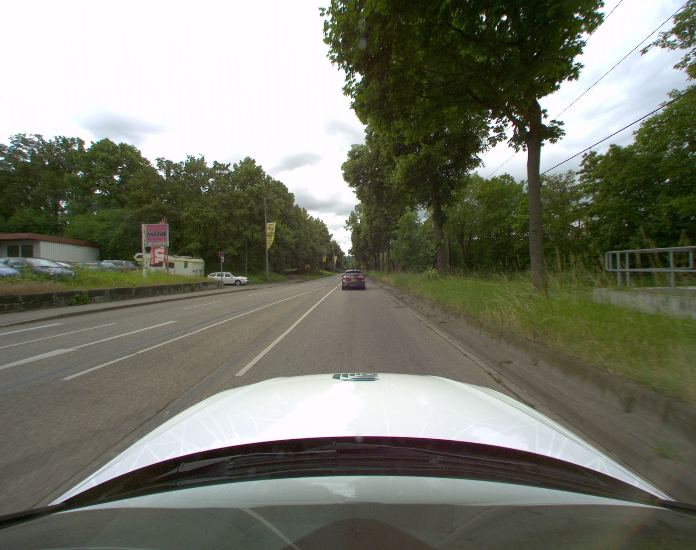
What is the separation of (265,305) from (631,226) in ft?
74.3

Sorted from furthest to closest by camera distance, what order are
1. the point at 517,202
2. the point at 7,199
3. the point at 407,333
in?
the point at 7,199 → the point at 517,202 → the point at 407,333

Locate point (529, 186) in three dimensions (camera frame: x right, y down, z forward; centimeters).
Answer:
(472, -227, 709)

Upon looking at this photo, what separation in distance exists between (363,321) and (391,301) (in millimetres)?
5357

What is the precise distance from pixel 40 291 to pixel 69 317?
3152 mm

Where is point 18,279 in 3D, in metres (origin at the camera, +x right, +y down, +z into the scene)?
(-13.56, 0.15, 11.62)

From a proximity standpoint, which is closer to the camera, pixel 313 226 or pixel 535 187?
pixel 535 187

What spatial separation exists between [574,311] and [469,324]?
2207 mm

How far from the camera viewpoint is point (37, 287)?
11615 mm

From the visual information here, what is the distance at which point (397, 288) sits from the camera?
56.3ft

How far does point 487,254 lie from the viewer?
40.0 meters

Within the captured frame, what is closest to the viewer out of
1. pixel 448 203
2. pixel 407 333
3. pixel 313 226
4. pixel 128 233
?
pixel 407 333

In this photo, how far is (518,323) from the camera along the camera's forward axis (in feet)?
14.8

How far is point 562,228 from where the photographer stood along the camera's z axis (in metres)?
27.2

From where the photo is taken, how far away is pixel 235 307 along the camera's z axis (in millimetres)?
11849

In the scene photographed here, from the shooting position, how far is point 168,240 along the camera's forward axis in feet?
60.4

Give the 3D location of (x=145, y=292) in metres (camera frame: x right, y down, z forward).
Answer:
(-11.80, 1.00, 16.36)

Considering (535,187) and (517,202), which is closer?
(535,187)

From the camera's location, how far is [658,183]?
56.6 feet

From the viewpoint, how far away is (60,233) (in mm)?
35554

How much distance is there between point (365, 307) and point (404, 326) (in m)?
4.19

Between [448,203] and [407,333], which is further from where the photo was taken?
[448,203]

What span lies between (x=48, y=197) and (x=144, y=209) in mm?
23051
